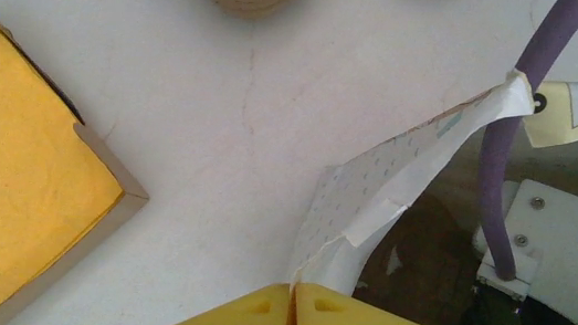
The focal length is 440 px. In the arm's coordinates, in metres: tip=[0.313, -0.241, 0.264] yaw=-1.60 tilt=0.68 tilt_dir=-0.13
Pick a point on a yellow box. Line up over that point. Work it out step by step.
Yellow box: pixel (8, 199)
Where the gripper would land: (266, 262)
Gap right in the image ≈ -0.185 m
Gap up in the image ≈ 0.046 m
Image right, in the arm's axes = (cos(yaw), sin(yaw)) = (cos(-1.60), sin(-1.60)) = (-0.029, -1.000)
Image up, in the arm's axes = (-sin(yaw), cos(yaw)) = (1.000, -0.029)
Move = gap right × image right + gap up × image up = -0.185 × (-0.029, -1.000) + 0.046 × (1.000, -0.029) = (0.051, 0.184) m
Goal = tip + move = (0.313, -0.241) + (0.051, 0.184) = (0.364, -0.057) m
Distance to move = √(0.051² + 0.184²) = 0.191 m
Lined up before the move (within 0.02 m)? 0.191 ≥ 0.02, so no
